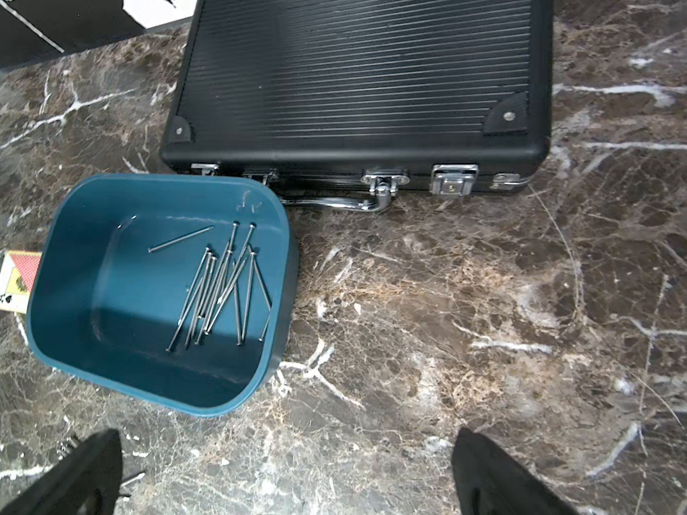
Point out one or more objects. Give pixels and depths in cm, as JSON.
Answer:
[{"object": "box", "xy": [74, 254], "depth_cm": 30.0}, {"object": "black ribbed latched case", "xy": [364, 58], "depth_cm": 26.5}]

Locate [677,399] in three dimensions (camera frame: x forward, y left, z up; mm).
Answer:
(245, -194, -79)

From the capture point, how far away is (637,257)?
0.868 feet

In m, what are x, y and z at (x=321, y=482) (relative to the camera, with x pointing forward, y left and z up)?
(0.262, 0.019, -0.158)

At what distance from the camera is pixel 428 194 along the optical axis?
0.974 ft

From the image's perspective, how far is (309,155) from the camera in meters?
0.259

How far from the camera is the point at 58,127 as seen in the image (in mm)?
401

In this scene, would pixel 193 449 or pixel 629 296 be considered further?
pixel 193 449

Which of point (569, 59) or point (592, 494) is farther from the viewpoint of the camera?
point (569, 59)

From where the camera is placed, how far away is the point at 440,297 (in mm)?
278

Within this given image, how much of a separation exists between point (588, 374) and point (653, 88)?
197 mm

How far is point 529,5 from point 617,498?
11.50 inches

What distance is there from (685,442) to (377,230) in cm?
21.5

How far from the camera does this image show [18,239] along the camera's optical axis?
1.221ft

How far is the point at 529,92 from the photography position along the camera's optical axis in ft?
0.770

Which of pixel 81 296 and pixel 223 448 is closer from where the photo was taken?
pixel 223 448

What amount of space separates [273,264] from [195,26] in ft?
0.749

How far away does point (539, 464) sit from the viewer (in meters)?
0.247
